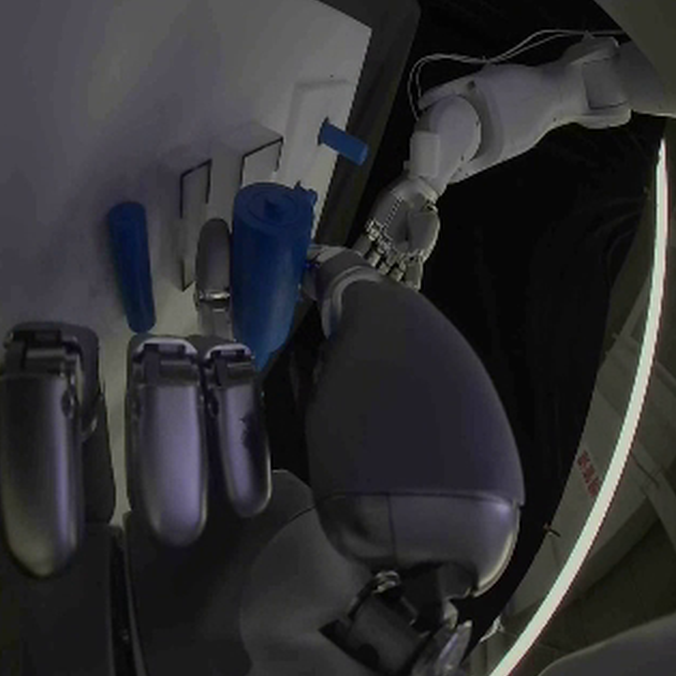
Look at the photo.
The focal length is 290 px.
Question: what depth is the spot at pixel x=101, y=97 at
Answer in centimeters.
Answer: 5.4cm.

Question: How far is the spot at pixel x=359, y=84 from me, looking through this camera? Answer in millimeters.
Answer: 296mm.

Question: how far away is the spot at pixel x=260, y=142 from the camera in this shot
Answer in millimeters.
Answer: 134mm.

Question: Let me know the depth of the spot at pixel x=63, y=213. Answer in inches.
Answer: 2.3in.

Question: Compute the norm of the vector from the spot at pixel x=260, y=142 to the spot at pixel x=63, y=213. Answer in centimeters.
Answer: 10.3cm.

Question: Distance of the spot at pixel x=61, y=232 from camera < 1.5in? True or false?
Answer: False.

